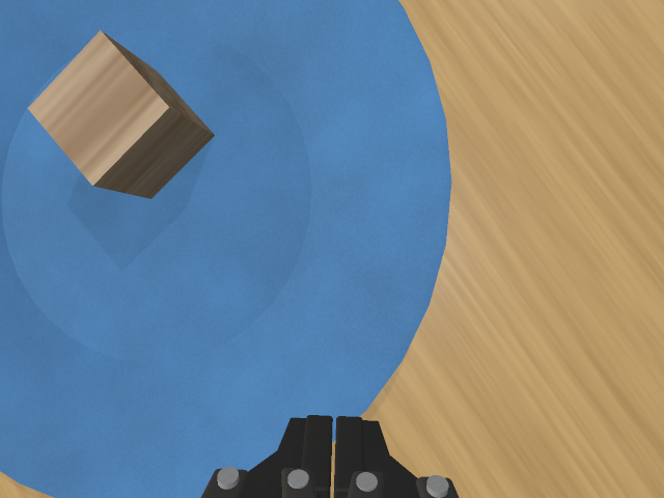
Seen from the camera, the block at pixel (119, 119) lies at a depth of 0.145 m.
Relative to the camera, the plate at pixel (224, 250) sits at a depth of 0.173 m.
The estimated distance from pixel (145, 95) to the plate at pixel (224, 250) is 0.056 m.
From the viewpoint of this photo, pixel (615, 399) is 0.155 m away.
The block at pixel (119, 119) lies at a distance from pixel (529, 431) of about 0.159 m.
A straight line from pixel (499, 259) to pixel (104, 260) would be 0.139 m long.
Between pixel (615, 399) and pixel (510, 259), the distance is 0.054 m.
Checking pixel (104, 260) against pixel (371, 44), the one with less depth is pixel (371, 44).
